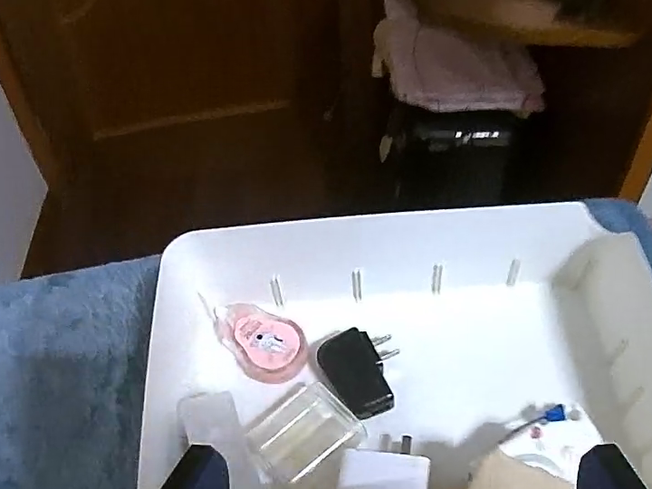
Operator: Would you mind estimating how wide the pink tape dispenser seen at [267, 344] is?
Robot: 46 millimeters
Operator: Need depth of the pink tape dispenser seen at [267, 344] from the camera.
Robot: 373 millimeters
